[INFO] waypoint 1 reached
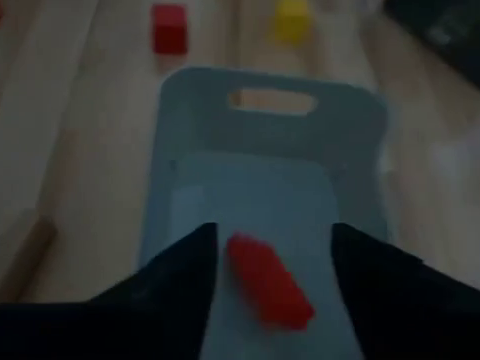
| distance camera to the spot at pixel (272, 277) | 7 inches |
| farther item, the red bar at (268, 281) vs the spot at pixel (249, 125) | the spot at pixel (249, 125) |
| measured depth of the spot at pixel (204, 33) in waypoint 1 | 13 inches |
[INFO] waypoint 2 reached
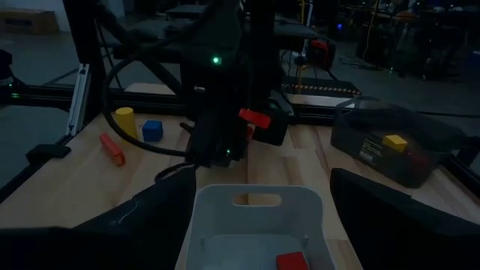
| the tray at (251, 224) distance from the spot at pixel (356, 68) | 180 inches |
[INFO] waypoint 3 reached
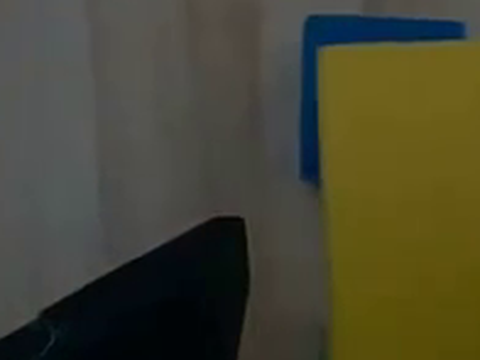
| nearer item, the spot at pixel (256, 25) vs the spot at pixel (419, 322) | the spot at pixel (419, 322) |
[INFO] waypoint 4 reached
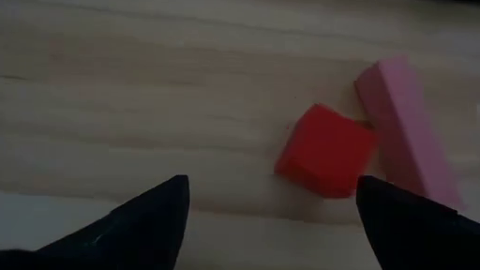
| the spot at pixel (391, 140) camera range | 6 inches |
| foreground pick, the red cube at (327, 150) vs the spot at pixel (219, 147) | the red cube at (327, 150) |
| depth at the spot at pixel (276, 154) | 6 inches |
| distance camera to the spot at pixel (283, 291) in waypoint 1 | 7 inches |
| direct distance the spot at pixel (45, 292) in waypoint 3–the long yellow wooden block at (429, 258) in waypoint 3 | 4 inches |
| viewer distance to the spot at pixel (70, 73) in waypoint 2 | 112 inches |
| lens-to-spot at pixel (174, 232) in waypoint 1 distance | 9 inches |
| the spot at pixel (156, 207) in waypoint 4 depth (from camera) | 3 inches |
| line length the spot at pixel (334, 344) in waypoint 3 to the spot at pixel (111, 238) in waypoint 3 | 3 inches |
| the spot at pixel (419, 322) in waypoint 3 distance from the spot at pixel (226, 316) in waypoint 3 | 1 inch |
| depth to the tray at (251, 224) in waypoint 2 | 12 inches |
